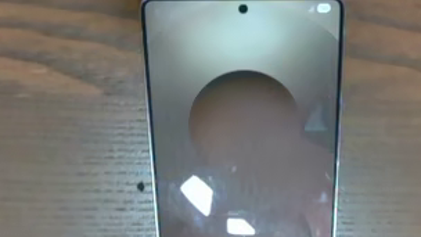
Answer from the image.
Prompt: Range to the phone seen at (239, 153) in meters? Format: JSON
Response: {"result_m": 0.187}

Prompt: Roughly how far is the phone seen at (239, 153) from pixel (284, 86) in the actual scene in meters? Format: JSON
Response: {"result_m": 0.034}

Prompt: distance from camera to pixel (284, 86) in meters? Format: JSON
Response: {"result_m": 0.175}

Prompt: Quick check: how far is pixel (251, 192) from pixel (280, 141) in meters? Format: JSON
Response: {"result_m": 0.026}

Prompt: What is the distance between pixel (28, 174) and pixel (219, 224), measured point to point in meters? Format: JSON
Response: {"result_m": 0.082}

